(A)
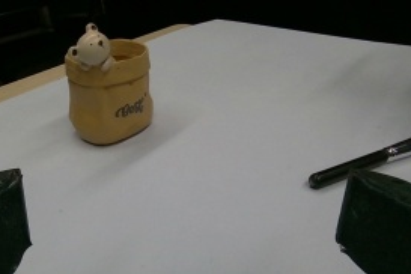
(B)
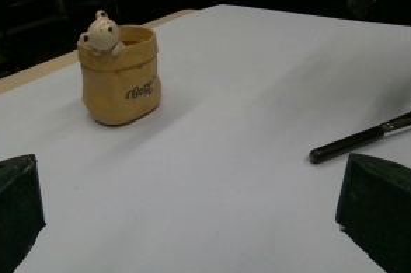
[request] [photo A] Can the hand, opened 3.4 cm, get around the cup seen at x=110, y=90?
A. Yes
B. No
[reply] B
